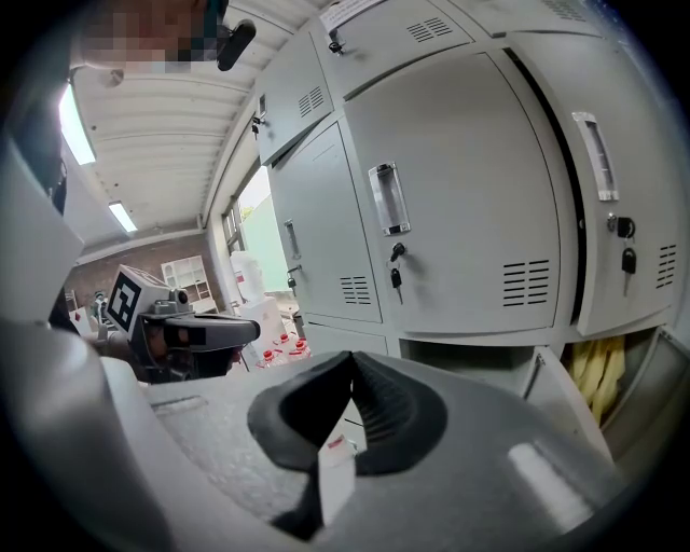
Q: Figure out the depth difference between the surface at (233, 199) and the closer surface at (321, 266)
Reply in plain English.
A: Around 234.1 cm, I think.
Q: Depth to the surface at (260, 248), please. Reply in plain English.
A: About 236.9 cm.
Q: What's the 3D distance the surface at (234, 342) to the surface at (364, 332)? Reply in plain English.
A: My estimate is 27.0 cm.
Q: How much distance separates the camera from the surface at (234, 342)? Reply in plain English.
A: Depth: 15.3 cm.
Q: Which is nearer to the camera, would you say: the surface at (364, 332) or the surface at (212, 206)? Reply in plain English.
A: Pretty sure it's the surface at (364, 332).
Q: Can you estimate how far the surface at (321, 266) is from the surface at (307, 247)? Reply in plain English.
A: Roughly 6.4 cm.
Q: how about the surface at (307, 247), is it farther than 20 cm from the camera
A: yes
